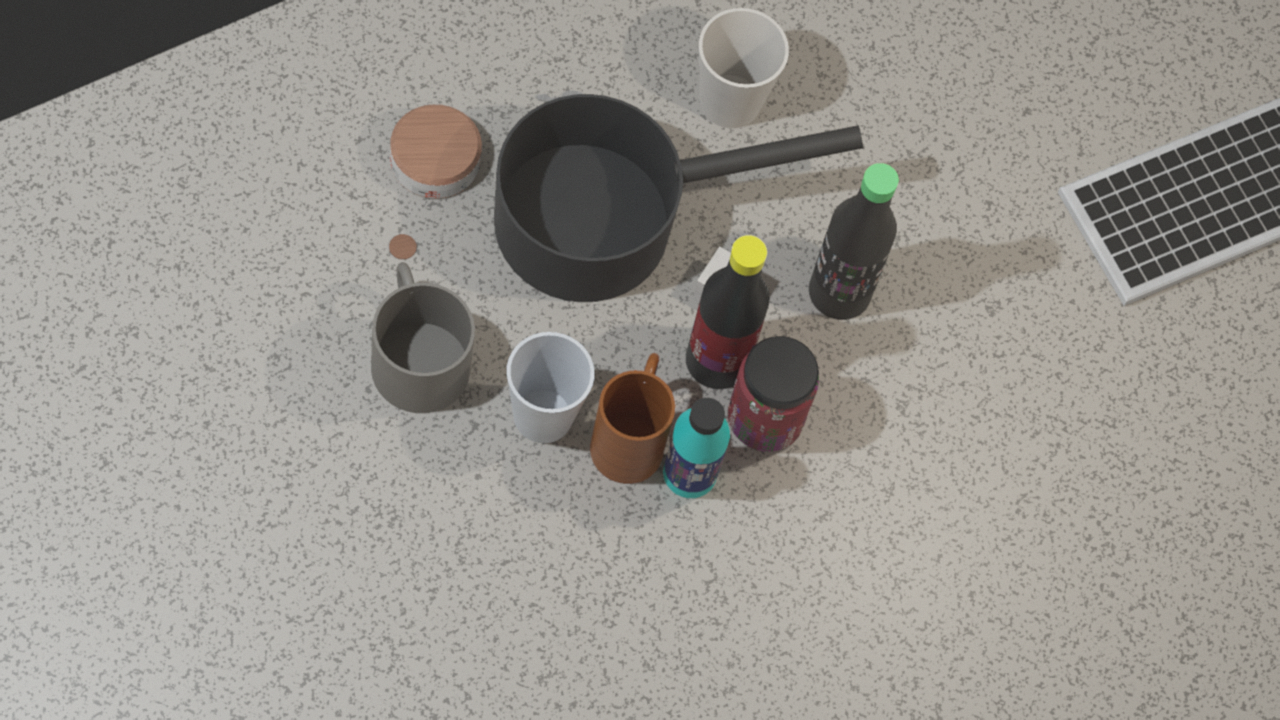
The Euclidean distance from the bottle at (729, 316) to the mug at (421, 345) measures 0.30 metres.
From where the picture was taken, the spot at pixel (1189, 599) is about 2.78 metres away.
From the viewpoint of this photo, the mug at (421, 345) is 2.81 metres away.
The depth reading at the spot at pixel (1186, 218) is 2.92 metres.
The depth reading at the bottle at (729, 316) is 2.69 metres.
